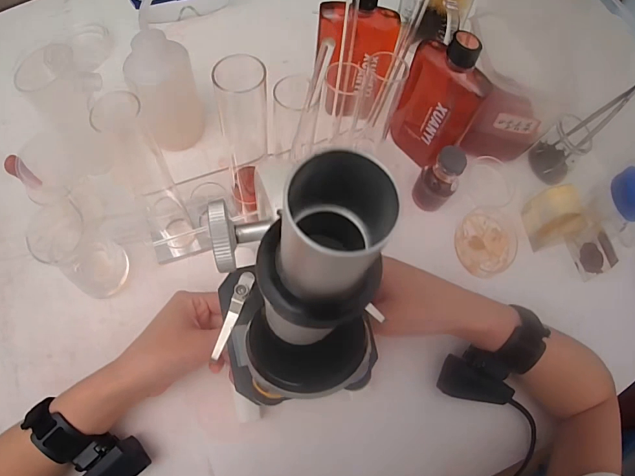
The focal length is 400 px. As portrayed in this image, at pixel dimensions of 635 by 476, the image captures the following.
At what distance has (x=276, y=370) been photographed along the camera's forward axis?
7.03 inches

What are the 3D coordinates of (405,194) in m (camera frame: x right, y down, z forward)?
(0.090, -0.042, 0.393)

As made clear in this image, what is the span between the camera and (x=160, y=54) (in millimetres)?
289

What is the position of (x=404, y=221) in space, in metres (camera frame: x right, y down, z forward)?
(0.085, -0.014, 0.380)

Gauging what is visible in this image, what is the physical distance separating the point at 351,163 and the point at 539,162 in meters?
0.24

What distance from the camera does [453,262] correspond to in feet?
1.21

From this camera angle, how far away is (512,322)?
26.8 centimetres

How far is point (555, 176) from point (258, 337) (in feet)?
1.32

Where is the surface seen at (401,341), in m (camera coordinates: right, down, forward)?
(0.069, 0.083, 0.311)

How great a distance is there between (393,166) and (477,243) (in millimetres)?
117

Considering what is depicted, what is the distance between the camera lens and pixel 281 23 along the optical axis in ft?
1.61

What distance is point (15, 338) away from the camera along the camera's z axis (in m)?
0.28

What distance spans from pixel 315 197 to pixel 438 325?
0.17m

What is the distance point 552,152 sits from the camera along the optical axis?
0.42m

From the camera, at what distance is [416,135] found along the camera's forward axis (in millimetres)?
377

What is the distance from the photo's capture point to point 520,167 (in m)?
0.41
